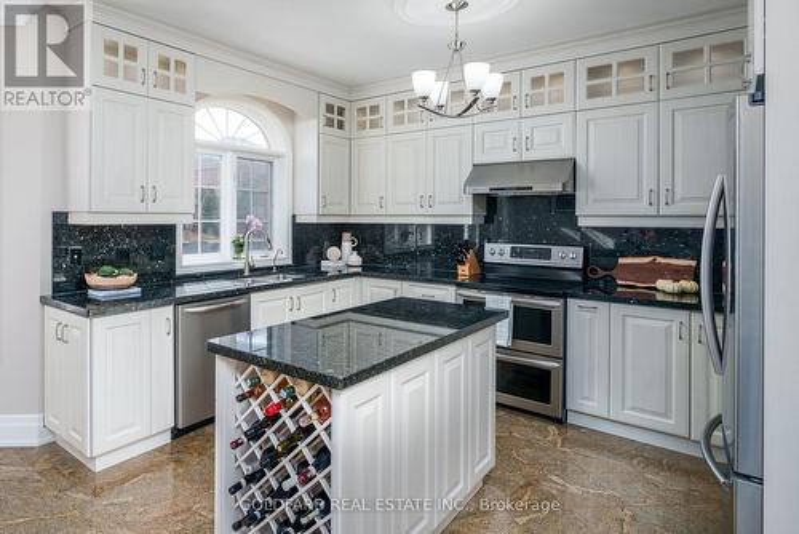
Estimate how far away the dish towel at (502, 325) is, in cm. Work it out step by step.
Edges: (499, 295), (499, 346)
Actual size ≈ 36.4 cm
Size in pixels = 346 - 295 = 51 px
Focal length ≈ 500 px
Depth = focal length · actual size / size in pixels = 500 · 36.4 / 51 = 356.9 cm
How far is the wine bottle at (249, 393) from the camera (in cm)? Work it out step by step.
Edges: (237, 401), (266, 388)
Actual size ≈ 11.6 cm
Size in pixels = √((266 - 237)² + (401 - 388)²) = 32 px
Depth = focal length · actual size / size in pixels = 500 · 11.6 / 32 = 181.2 cm
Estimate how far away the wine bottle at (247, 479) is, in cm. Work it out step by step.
Edges: (228, 490), (266, 471)
Actual size ≈ 15.1 cm
Size in pixels = √((266 - 228)² + (490 - 471)²) = 42 px
Depth = focal length · actual size / size in pixels = 500 · 15.1 / 42 = 179.8 cm
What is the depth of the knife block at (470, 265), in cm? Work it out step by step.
Edges: (469, 249), (469, 281)
Actual size ≈ 25.9 cm
Size in pixels = 281 - 249 = 32 px
Depth = focal length · actual size / size in pixels = 500 · 25.9 / 32 = 404.7 cm
